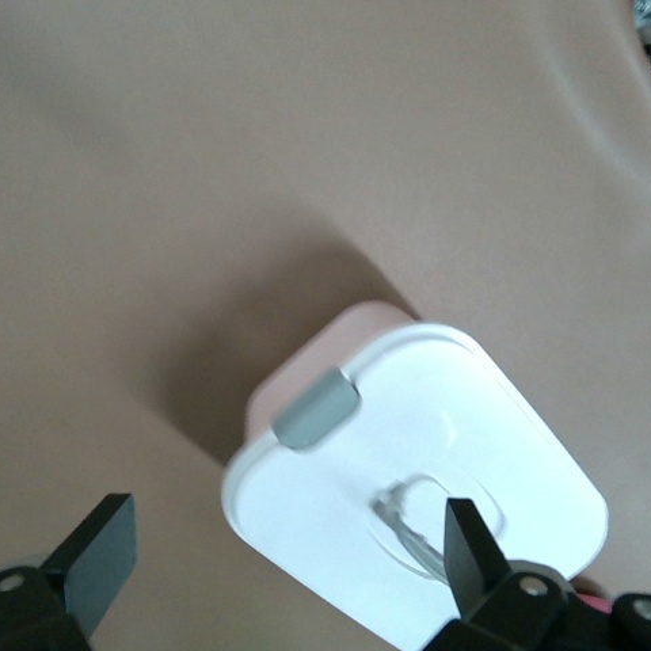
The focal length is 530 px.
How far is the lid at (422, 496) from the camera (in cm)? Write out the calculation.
Actual size ≈ 23.9 cm
Edge pixels: (312, 589), (530, 408)
Size in pixels = sqrt((530 - 312)^2 + (589 - 408)^2) = 283 px
Distance from the camera = focal length * actual size / size in pixels = 530 * 23.9 / 283 = 44.8 cm
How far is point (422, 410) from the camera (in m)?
0.40
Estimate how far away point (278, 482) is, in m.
0.40
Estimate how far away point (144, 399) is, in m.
0.49
